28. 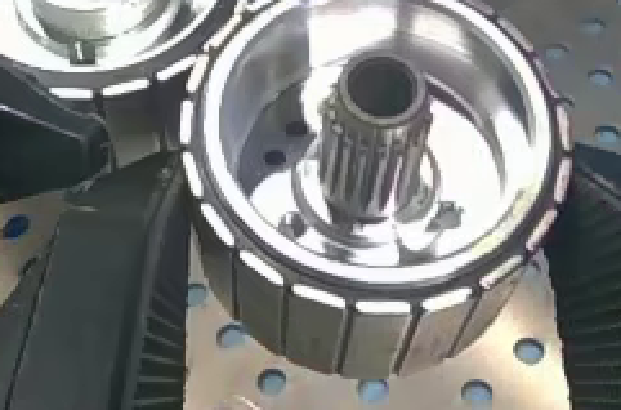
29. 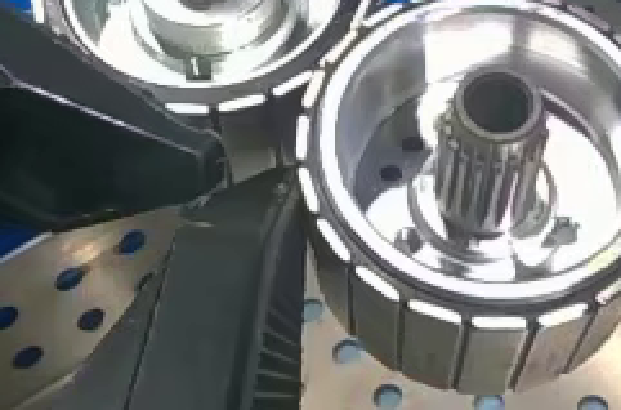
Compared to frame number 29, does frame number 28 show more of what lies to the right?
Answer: yes
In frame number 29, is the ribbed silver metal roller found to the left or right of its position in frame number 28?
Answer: right
